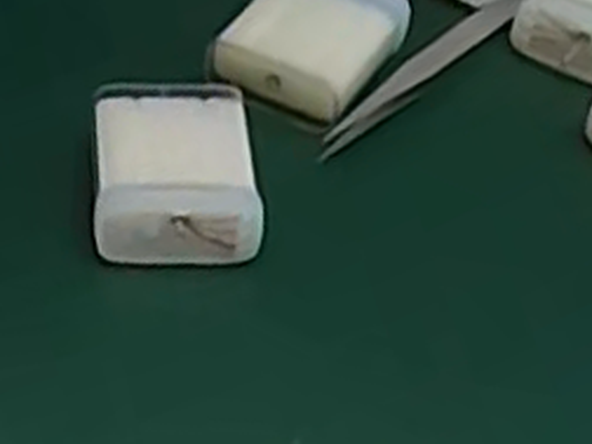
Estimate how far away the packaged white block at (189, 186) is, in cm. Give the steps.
Opposite edges: (179, 84), (179, 266)
Physical size ≈ 4.8 cm
Size in the image = 266 − 84 = 182 px
Focal length ≈ 1320 px
Depth = focal length × physical size ÷ size in the image = 1320 × 4.8 ÷ 182 = 34.8 cm
